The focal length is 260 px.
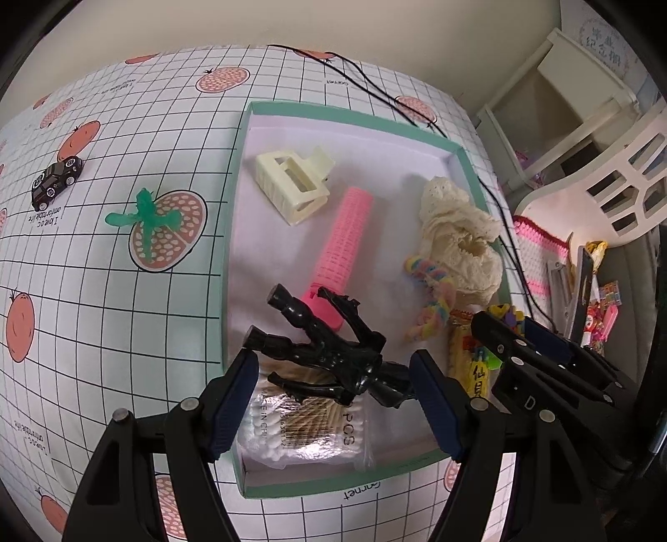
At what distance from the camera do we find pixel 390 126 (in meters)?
0.22

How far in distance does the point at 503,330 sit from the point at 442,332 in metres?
0.07

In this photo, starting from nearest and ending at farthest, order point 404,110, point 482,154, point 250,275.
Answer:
point 250,275 → point 404,110 → point 482,154

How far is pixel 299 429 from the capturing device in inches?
4.71

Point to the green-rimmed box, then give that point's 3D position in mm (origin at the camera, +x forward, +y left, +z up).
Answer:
[237,166], at (161, 68, 86)

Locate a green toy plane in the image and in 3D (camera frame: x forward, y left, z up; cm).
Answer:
(146,217), at (15.0, 13.9, 5.2)

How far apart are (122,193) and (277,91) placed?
0.653 feet

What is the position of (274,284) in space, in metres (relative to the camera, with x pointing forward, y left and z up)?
(0.171, 0.039, 0.001)

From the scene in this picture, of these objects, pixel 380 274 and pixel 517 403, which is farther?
pixel 380 274

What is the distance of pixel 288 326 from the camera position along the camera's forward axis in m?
0.17

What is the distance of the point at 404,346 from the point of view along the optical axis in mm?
185

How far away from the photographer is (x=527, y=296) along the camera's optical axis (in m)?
0.24

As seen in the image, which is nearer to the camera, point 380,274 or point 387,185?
point 380,274

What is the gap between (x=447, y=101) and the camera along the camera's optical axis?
32.4cm

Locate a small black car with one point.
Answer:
(56, 181)

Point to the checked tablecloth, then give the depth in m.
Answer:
(124, 313), 0.138 m

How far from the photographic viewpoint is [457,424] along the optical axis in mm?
64

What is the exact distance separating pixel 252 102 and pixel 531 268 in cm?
38.4

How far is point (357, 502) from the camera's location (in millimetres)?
144

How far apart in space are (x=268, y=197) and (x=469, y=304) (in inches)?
7.16

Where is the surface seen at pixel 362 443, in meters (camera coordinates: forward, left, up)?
(0.134, -0.018, -0.096)
